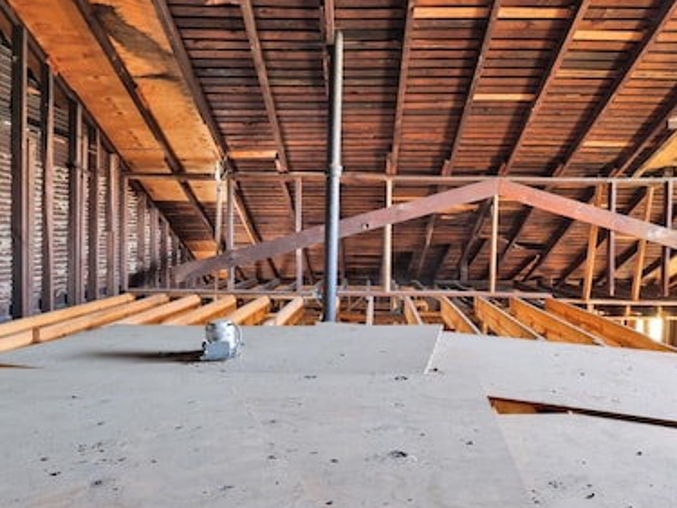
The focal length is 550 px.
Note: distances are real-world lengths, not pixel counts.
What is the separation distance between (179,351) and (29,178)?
2.77 meters

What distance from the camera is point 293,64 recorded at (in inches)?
192

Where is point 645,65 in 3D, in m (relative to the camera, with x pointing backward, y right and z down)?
(-4.73, 2.74, -1.67)

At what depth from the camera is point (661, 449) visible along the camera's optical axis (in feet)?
5.63

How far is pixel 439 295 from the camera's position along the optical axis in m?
5.68

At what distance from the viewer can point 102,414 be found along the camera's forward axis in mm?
1909

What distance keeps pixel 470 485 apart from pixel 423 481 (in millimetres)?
116

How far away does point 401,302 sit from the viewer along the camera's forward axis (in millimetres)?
6487

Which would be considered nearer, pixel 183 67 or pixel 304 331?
pixel 304 331

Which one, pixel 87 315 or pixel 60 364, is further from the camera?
pixel 87 315

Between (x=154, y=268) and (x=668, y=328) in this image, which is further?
(x=668, y=328)

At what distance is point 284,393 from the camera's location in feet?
7.04

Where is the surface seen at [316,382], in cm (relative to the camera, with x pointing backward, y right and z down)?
(-229, -9, 53)

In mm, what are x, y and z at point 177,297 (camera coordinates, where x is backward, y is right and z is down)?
(-5819, -1661, 444)

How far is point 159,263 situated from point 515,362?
5474mm

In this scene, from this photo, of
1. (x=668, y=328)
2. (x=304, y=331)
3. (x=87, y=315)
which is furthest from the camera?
(x=668, y=328)

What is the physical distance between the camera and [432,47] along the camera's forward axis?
15.2 ft

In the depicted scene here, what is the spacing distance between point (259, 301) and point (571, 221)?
4.14m

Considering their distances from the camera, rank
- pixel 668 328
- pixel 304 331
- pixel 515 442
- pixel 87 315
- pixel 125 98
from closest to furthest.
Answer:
pixel 515 442 < pixel 304 331 < pixel 87 315 < pixel 125 98 < pixel 668 328

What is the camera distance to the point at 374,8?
14.1 feet

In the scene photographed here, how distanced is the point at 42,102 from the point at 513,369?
4.37 m

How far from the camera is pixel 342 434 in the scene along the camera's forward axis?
1720mm

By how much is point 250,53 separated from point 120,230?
2.65 m
